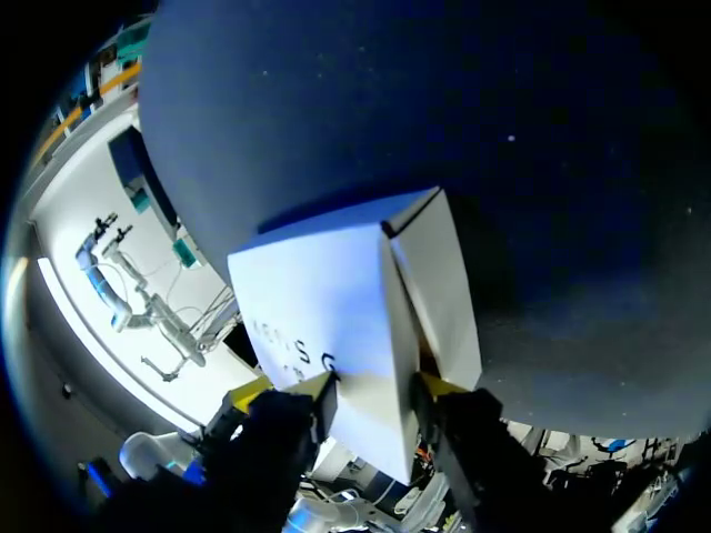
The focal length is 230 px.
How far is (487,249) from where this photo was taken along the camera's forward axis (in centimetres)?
8.9

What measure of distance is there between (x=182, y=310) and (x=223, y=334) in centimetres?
130.1

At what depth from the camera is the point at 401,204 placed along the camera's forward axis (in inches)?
2.99

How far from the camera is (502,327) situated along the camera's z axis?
11.4cm

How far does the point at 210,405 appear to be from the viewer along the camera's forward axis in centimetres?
231.1

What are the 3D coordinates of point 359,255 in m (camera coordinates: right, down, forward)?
(-0.004, -0.009, 0.073)

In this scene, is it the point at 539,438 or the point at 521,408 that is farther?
the point at 539,438

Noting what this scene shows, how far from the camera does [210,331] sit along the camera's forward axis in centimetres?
144.9

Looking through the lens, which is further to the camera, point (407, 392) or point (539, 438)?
point (539, 438)

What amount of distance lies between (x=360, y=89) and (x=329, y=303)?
8.9 centimetres

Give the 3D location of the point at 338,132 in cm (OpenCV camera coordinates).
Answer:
(-1.5, -6.8, 8.8)

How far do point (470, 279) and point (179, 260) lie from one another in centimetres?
286.1

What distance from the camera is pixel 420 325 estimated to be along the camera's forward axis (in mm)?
89

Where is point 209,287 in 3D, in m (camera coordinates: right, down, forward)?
(-2.102, 0.038, 2.495)

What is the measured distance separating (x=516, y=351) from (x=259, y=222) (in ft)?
0.752

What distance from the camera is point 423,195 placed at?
3.05 inches

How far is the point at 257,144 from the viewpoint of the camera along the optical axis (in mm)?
120

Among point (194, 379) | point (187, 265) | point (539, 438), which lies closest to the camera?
point (539, 438)

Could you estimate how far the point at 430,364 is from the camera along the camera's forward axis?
0.097m

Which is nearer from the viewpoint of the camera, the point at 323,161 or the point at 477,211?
the point at 477,211

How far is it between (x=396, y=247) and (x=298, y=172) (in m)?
0.090

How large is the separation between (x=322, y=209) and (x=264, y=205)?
0.231ft

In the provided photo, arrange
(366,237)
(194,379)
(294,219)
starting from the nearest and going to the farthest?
(366,237) < (294,219) < (194,379)
